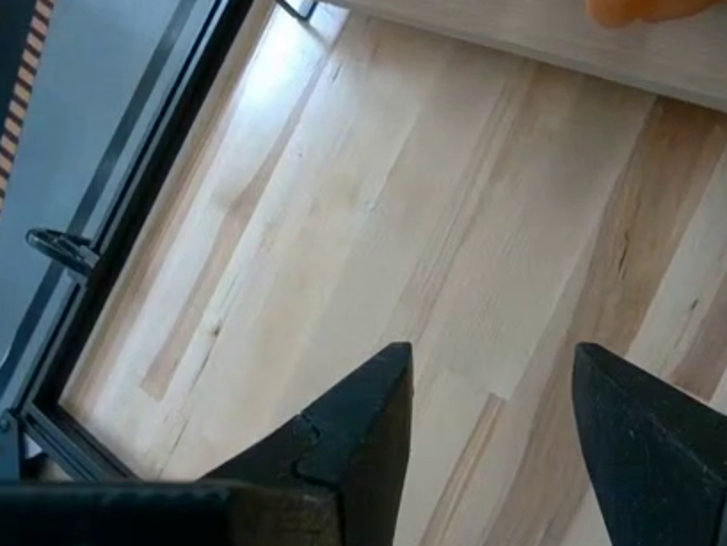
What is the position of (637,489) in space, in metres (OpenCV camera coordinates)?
(0.038, 0.030, 0.075)

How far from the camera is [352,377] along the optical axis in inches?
3.51

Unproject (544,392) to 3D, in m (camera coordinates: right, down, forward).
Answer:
(0.096, 0.063, 0.295)

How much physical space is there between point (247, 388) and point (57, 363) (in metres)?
0.18

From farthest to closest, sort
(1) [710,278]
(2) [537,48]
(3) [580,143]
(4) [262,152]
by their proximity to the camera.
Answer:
(4) [262,152] > (3) [580,143] > (2) [537,48] > (1) [710,278]

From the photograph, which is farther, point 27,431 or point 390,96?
point 27,431

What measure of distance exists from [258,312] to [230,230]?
6.7 cm

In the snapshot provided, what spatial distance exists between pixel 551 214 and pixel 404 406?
247mm

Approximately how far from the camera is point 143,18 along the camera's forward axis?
6.956 ft

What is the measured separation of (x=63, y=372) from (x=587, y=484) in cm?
39.6

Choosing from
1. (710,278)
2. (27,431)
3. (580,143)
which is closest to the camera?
(710,278)

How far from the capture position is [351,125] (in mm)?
392

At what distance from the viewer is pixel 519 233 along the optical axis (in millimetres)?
319

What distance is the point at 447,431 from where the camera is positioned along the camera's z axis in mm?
319

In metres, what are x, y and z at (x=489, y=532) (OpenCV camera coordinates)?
(0.066, 0.137, 0.296)

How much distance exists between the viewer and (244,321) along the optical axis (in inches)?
15.96

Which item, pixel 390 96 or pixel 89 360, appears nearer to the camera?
pixel 390 96

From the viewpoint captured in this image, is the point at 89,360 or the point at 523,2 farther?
the point at 89,360

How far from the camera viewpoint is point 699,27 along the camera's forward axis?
24.8cm

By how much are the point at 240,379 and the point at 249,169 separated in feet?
0.49

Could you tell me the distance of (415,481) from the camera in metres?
0.32

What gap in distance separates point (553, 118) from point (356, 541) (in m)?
0.30

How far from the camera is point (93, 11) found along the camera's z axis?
226.5 centimetres
